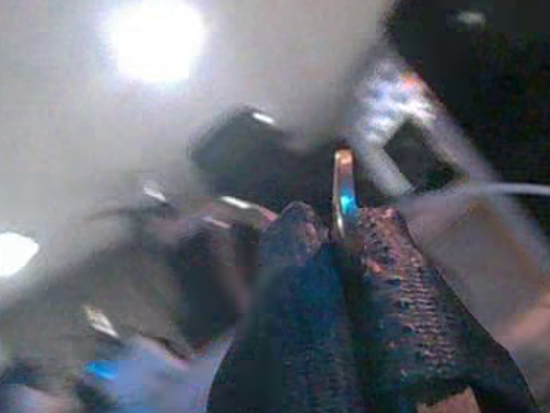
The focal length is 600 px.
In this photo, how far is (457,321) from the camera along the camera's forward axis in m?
0.066

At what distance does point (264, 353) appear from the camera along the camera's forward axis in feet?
0.216

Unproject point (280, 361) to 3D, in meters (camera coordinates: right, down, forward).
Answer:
(0.001, 0.017, 0.065)

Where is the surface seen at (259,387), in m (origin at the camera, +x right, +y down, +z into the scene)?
(-0.002, 0.019, 0.063)

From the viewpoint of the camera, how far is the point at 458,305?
69mm

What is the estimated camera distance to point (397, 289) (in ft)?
0.226

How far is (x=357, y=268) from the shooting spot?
0.076 m

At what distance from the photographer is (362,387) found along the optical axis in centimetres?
6.4

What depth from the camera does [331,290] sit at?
74 millimetres

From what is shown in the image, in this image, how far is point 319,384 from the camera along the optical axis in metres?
0.062

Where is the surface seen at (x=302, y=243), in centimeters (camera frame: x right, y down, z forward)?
(0.4, 0.5, 8.4)

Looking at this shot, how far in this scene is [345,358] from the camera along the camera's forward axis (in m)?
0.064
